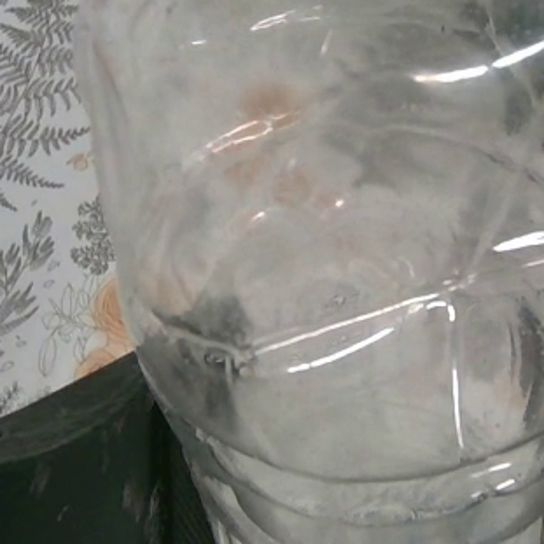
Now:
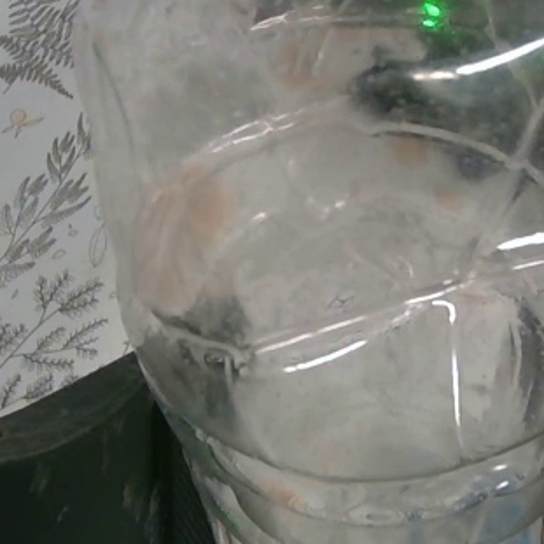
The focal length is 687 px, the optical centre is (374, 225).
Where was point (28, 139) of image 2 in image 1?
out of view
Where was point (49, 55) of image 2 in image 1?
out of view
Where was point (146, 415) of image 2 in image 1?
on the gripper
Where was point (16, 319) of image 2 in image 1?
out of view
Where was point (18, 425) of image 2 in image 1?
on the gripper
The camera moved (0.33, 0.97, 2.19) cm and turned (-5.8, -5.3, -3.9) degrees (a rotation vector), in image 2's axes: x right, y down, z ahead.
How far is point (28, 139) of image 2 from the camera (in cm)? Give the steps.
Match in image 1: out of view, so can't triangulate
Depth by eye ≈ 37.2 cm
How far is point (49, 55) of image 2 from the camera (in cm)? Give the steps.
Match in image 1: out of view, so can't triangulate
Depth by eye ≈ 38.2 cm
